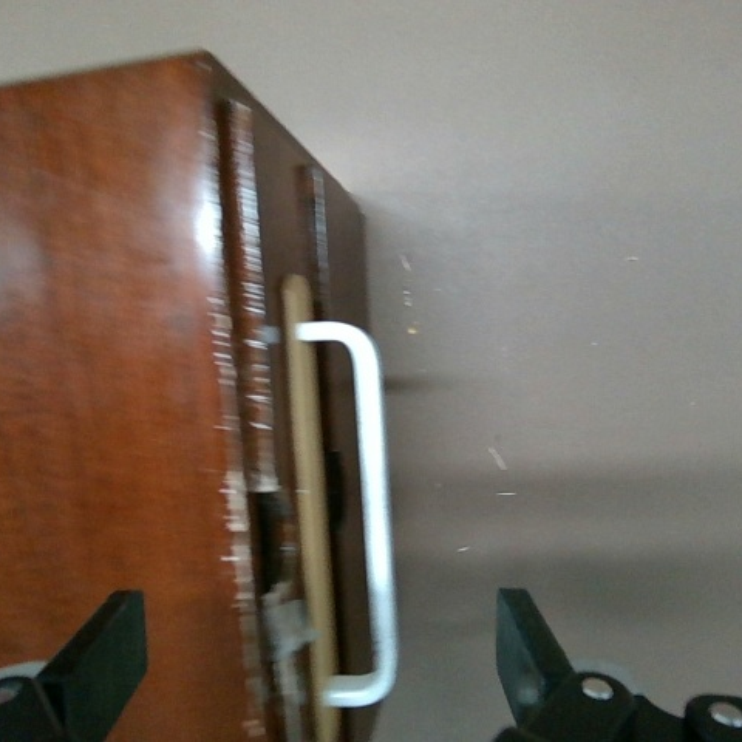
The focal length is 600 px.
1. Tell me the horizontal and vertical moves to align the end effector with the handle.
0.5 centimetres to the right, 7.5 centimetres down
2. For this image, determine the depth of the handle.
about 24.8 centimetres
